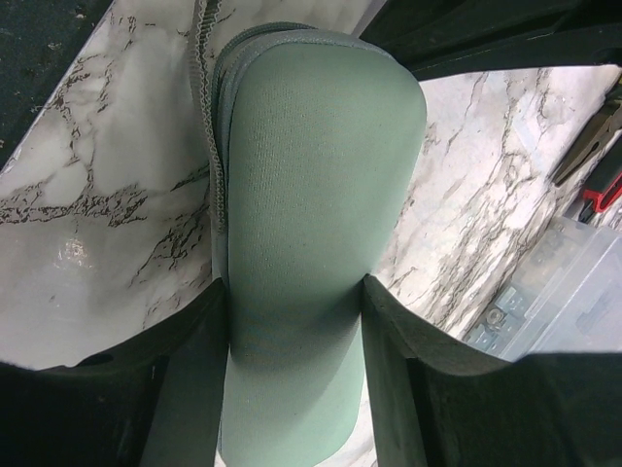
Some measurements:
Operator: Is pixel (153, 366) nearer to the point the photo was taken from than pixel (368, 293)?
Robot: yes
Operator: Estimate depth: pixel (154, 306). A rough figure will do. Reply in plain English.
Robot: That's 16 cm.
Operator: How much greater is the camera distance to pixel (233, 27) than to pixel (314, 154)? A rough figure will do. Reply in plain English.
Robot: It's 3 cm deeper.
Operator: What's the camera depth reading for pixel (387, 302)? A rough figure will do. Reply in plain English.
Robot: That's 11 cm.
